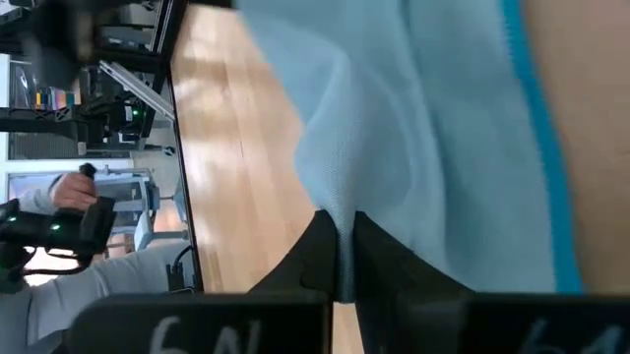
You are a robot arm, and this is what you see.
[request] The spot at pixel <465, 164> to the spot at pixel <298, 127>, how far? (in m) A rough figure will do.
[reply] 0.14 meters
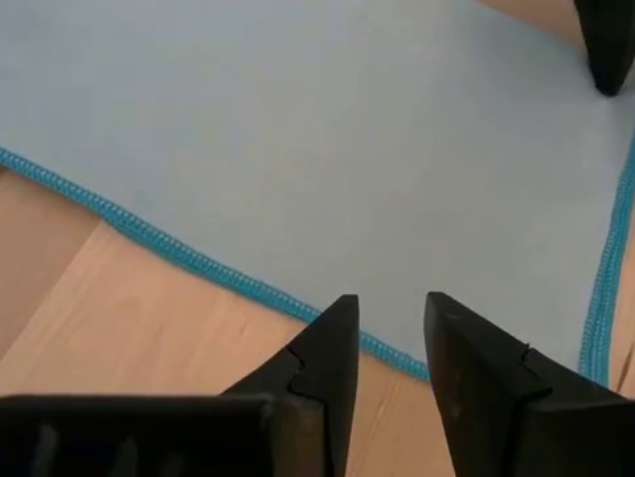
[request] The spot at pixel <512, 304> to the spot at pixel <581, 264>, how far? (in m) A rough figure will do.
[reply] 0.04 meters
